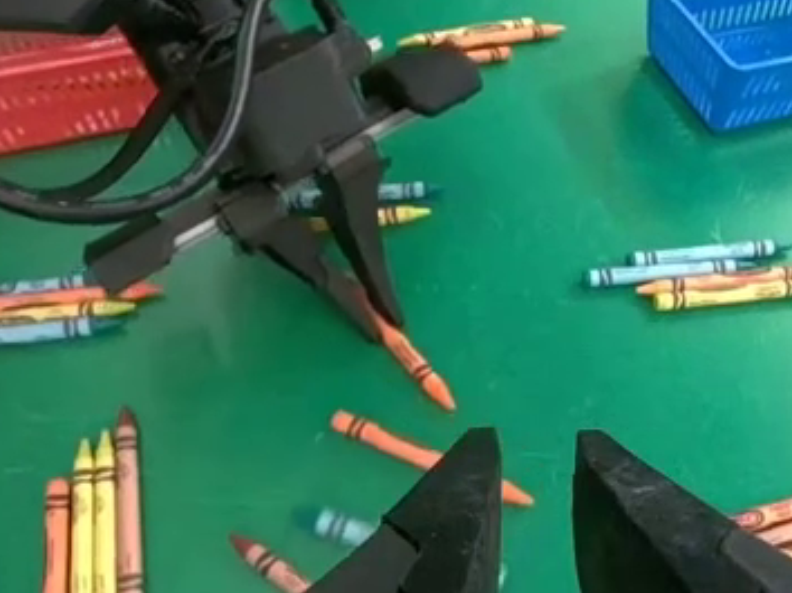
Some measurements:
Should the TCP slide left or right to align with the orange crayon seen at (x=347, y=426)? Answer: Left
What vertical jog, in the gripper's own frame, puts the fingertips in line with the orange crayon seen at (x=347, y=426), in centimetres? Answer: Down by 9.0 centimetres
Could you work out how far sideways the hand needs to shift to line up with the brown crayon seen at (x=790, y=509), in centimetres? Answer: Right by 11.9 centimetres
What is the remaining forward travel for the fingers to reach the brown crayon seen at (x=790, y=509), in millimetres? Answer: 164 millimetres
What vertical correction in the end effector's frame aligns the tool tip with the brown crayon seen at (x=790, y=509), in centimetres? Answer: Down by 11.5 centimetres
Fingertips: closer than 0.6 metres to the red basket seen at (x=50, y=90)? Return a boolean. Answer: True
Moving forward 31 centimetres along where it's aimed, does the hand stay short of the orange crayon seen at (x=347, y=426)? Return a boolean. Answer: False
